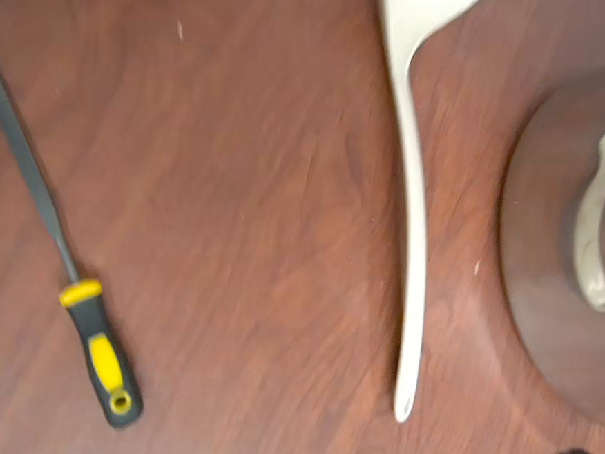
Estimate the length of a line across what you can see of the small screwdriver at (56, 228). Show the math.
True size ≈ 14.3 cm
Endpoints: (1, 76), (128, 423)
Size in the image = √((128 − 1)² + (423 − 76)²) = 370 px
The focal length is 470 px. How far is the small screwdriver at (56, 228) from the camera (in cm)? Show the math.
Distance from the camera = focal length × true size / size in the image = 470 × 14.3 / 370 = 18.2 cm
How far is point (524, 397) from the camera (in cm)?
29.9
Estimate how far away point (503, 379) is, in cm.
29.3
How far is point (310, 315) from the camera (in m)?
0.242
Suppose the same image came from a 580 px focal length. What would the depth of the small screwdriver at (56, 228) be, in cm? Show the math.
Distance from the camera = focal length × true size / size in the image = 580 × 14.3 / 370 = 22.4 cm
